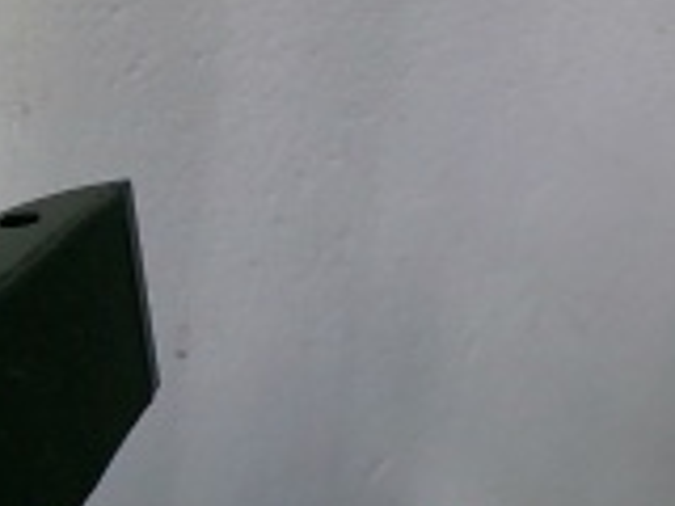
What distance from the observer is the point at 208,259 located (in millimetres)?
251

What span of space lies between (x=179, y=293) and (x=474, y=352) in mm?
80

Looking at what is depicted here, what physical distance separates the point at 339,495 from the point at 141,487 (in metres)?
0.054

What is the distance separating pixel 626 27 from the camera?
0.226 metres

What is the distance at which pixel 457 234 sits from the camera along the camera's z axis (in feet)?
0.800

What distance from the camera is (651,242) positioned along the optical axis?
0.241 meters

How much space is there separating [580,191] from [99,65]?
0.415ft

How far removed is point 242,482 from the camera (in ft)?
0.878

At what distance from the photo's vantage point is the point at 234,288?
0.252m

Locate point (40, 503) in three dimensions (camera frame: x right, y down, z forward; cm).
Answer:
(-2.4, 2.1, 8.4)

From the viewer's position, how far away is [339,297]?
9.88 inches

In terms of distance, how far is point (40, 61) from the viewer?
0.240 meters

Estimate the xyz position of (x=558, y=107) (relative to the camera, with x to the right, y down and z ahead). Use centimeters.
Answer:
(5.8, -3.8, 23.3)

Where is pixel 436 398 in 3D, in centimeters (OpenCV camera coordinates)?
(2.8, 4.0, 25.7)

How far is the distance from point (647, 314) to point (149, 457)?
142mm

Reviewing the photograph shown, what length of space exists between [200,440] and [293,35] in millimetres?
113

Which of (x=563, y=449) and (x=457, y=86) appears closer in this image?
(x=457, y=86)

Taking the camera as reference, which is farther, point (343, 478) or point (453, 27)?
point (343, 478)

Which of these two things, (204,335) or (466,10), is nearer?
(466,10)

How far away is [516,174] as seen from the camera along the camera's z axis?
238 mm

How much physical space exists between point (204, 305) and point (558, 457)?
0.353ft
